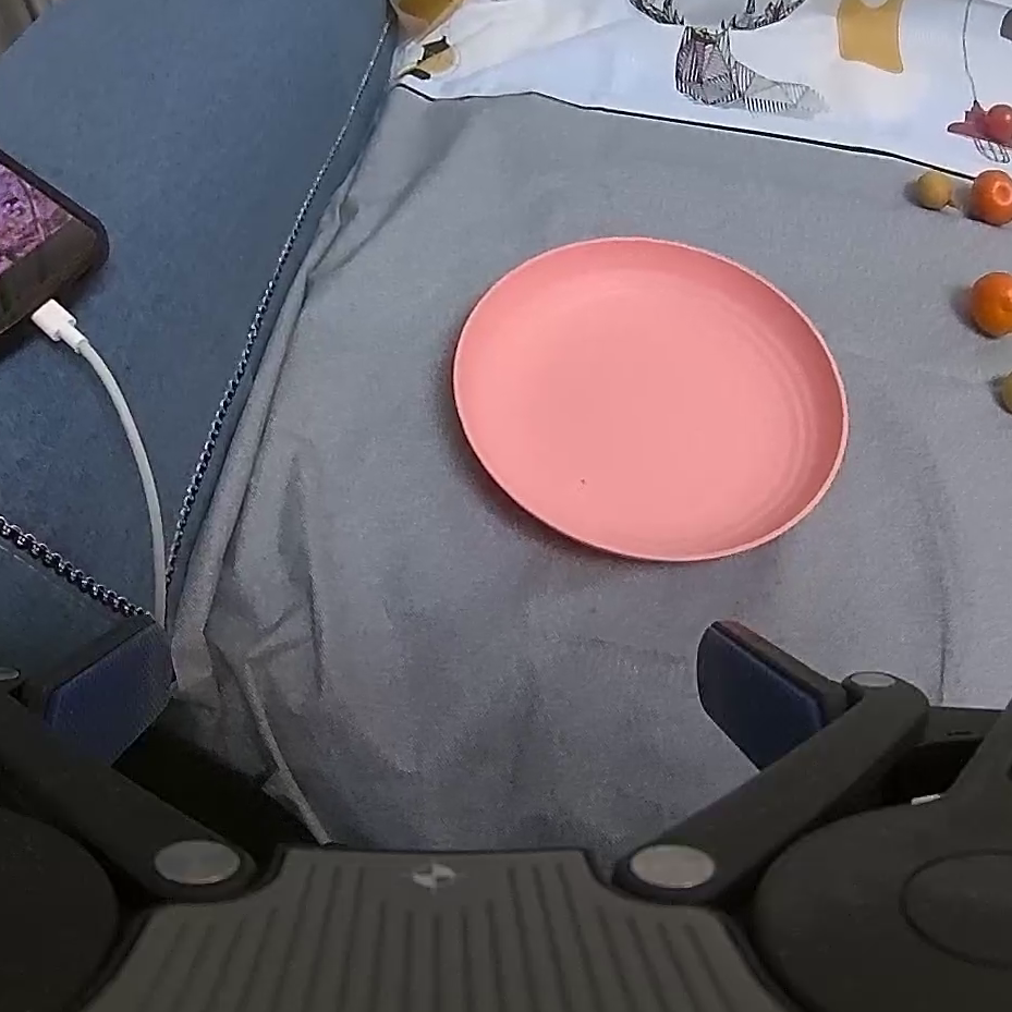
Would you mind estimating how wide the pink plate is? Round it. Tell me briefly. Answer: The pink plate is roughly 20 centimeters across.
Could you work out the distance between the grey cloth at (451, 673) and the blue cushion at (203, 88)? Round it. Answer in a sentence. Answer: The actual distance between the grey cloth at (451, 673) and the blue cushion at (203, 88) is close to 30 centimeters.
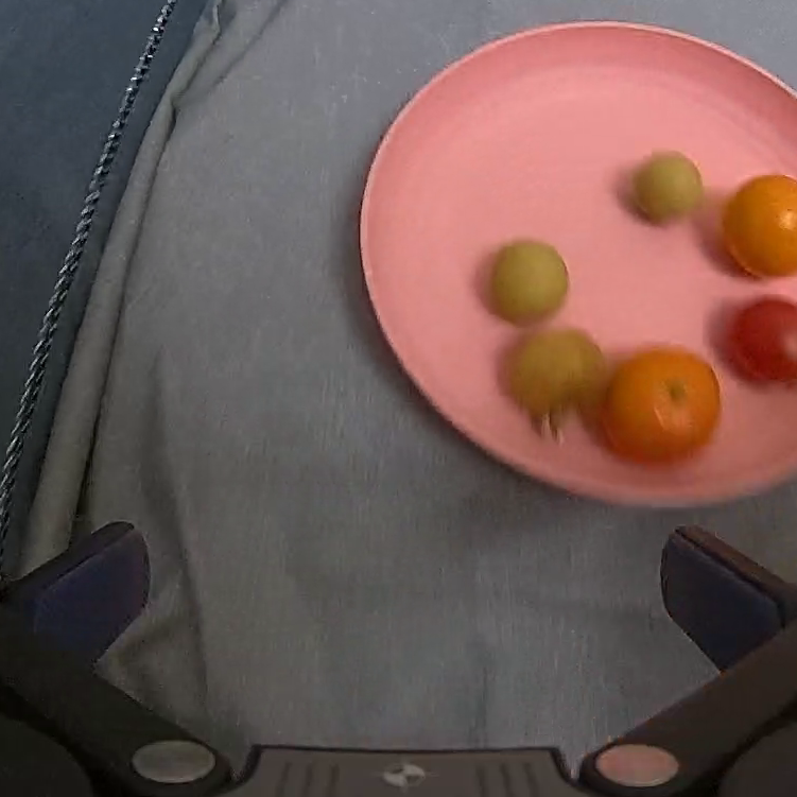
Would you mind estimating how wide the green-yellow fruit at (557, 371) is? Round it. Tell me briefly. Answer: The green-yellow fruit at (557, 371) is roughly 3 centimeters across.
Could you work out the distance between the pink plate at (522, 141) and the yellow fruit at (769, 227)? Round it. Answer in a sentence. Answer: The actual distance between the pink plate at (522, 141) and the yellow fruit at (769, 227) is close to 10 centimeters.
